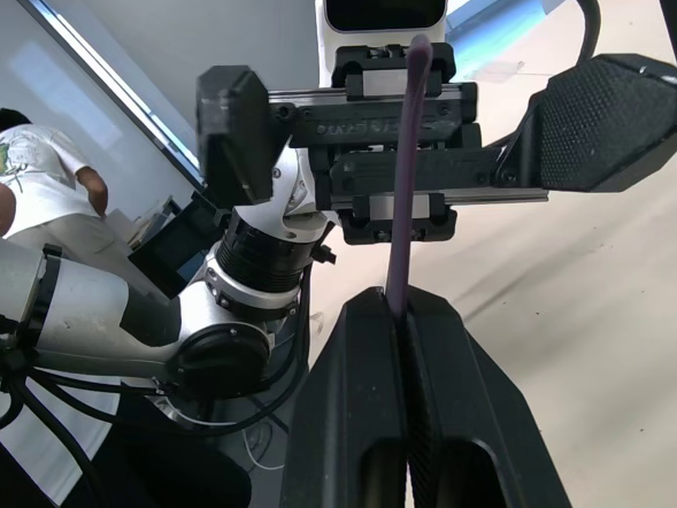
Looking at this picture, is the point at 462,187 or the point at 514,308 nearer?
the point at 462,187

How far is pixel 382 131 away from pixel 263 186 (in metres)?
0.038

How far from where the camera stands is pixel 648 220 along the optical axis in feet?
0.898

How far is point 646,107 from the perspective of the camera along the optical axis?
0.075 metres

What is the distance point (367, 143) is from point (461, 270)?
0.242m

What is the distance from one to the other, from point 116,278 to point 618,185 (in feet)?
0.964

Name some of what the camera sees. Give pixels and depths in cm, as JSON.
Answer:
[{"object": "dark purple strap", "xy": [406, 174], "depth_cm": 8.2}]

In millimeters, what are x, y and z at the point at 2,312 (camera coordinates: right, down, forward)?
(-176, 30, 236)

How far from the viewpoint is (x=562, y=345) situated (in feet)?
0.811

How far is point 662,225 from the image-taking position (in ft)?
0.866

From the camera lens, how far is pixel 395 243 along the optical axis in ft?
0.271

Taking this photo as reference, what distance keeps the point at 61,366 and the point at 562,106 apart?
285mm

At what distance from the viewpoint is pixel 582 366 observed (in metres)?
0.230

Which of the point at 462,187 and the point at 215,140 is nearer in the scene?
the point at 215,140

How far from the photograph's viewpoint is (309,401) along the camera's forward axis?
6.5 cm

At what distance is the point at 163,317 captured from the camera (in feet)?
0.979

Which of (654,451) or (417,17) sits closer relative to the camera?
(417,17)

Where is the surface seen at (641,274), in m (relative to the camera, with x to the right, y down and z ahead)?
(0.170, 0.011, 0.249)
